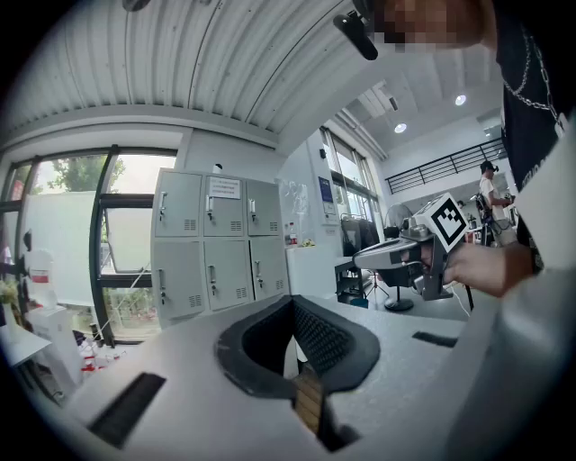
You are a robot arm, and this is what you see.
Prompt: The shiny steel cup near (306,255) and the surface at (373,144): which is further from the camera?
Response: Can't see any shiny steel cup.

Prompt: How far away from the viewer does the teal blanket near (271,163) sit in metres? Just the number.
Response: Not in frame.

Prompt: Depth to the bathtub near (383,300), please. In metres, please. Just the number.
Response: Not visible.

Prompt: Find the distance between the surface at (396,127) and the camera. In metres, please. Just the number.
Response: 3.51

